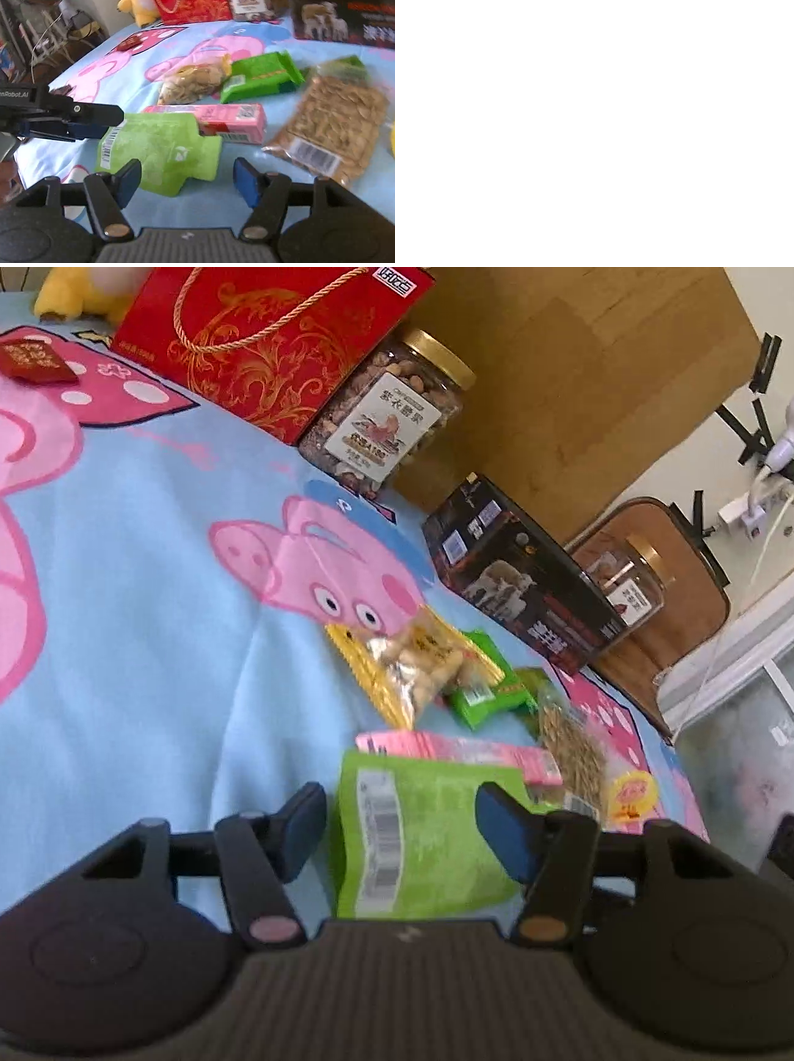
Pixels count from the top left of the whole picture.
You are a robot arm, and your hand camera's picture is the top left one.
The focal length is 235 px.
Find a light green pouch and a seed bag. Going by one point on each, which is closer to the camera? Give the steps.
Light green pouch: pixel (161, 154), depth ~ 16.2 cm
Seed bag: pixel (333, 120), depth ~ 14.0 cm
Compare the depths: 14.0 < 16.2
Answer: seed bag
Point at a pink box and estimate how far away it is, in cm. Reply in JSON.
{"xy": [223, 120], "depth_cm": 16.8}
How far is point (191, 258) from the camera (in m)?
0.047
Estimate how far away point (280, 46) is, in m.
0.270
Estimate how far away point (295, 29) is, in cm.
27.0
